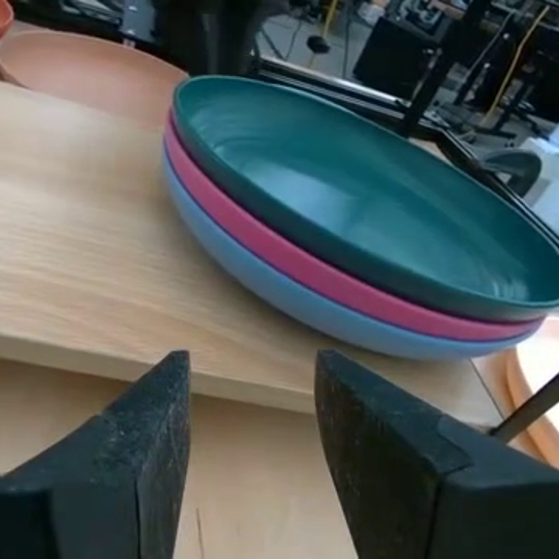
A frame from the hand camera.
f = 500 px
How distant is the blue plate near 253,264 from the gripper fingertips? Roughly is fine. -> Approx. 7 centimetres.
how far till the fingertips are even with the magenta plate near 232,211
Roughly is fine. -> Approx. 8 centimetres.
